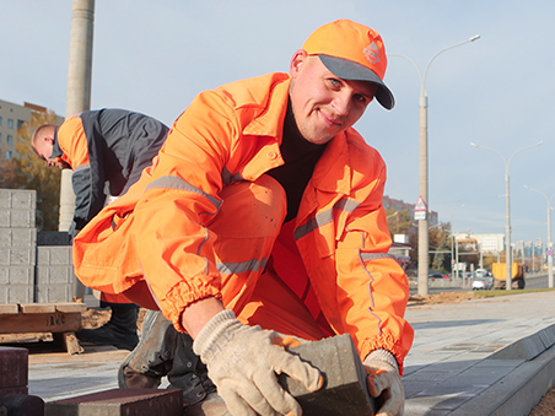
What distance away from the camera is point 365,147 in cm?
318

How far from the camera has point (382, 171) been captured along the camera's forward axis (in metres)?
3.18

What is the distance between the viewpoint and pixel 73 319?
7147 millimetres

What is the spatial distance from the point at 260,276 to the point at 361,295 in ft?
2.46

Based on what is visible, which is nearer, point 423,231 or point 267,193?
point 267,193

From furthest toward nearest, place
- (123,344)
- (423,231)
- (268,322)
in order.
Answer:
(423,231)
(123,344)
(268,322)

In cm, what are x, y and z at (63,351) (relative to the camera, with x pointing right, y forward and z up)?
(-230, 736, -155)

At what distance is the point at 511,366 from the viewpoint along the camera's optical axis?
446cm

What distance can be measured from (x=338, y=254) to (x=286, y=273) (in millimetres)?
609

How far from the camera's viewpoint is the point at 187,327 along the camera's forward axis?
2107 millimetres

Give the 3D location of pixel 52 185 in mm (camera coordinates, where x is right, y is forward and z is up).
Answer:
(-13643, 41293, 1359)

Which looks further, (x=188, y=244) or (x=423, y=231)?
(x=423, y=231)

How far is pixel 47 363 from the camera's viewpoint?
6186 millimetres

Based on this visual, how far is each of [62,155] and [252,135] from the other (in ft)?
10.9

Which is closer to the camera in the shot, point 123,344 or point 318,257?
point 318,257

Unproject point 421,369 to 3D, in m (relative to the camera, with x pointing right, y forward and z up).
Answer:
(1.05, 4.71, -1.17)

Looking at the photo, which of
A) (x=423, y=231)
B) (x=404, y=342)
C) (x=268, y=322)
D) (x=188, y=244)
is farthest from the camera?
(x=423, y=231)

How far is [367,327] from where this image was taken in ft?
8.61

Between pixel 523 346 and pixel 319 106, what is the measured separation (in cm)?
314

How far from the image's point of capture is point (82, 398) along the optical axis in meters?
2.68

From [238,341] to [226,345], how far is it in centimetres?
5

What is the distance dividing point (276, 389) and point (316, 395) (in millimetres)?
121

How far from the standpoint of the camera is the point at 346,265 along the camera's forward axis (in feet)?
9.30
